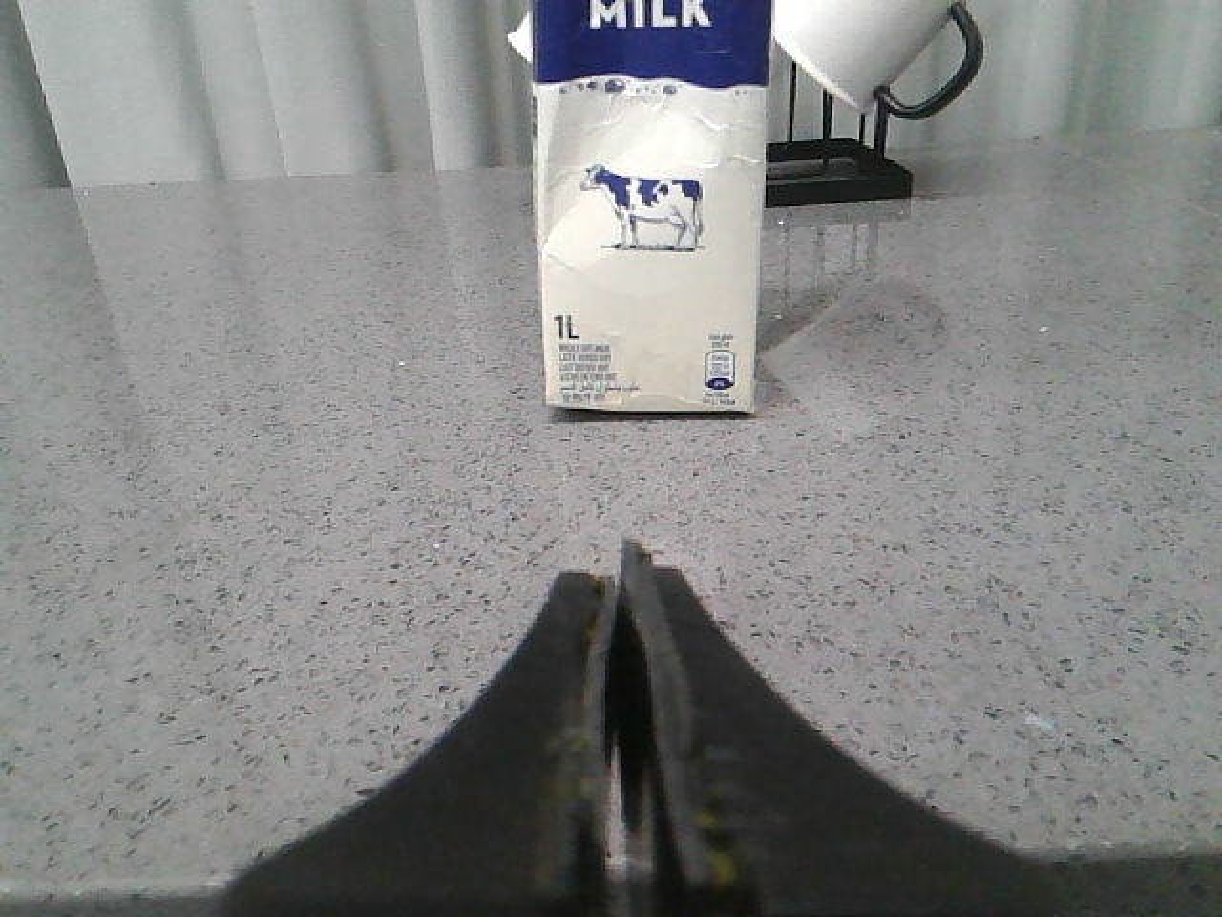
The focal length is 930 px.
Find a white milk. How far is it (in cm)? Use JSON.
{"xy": [650, 266], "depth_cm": 30.7}
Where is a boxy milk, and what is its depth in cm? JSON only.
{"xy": [653, 209], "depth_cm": 29.9}
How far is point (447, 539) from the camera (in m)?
0.272
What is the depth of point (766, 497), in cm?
28.5
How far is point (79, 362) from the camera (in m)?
0.415
